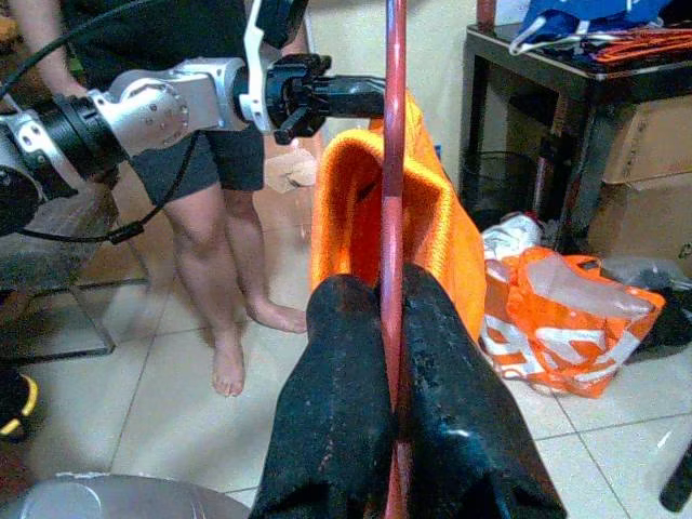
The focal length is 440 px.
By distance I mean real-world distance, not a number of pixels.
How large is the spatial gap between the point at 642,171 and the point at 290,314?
1031 mm

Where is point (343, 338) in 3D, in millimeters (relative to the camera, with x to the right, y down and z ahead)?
(0, 13, 69)

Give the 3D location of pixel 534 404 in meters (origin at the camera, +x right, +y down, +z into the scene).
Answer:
(0.451, 0.347, 1.011)

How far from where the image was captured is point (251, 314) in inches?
55.68

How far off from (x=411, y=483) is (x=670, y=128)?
1.20 m

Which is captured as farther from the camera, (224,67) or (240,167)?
(240,167)

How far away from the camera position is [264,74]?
339mm

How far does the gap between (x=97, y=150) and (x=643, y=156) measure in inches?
44.07

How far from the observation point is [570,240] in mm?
1094

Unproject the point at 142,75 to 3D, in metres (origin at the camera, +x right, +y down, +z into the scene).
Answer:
(-0.151, -0.137, 0.330)

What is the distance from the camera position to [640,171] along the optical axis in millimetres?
1017

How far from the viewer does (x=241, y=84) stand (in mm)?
353

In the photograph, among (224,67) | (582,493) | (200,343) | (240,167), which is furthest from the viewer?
(200,343)

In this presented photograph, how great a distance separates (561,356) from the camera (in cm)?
93.5

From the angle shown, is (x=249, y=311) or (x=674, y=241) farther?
(x=249, y=311)

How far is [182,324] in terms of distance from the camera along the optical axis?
58.31 inches

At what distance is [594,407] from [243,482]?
0.82m

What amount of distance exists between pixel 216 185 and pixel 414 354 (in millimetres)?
972

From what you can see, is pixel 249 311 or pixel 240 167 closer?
pixel 240 167

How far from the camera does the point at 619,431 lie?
3.081 ft

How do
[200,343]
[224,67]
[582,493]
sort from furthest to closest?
[200,343] > [582,493] > [224,67]

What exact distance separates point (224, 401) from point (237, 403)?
41 millimetres

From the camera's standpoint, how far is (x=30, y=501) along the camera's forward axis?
12.02 inches
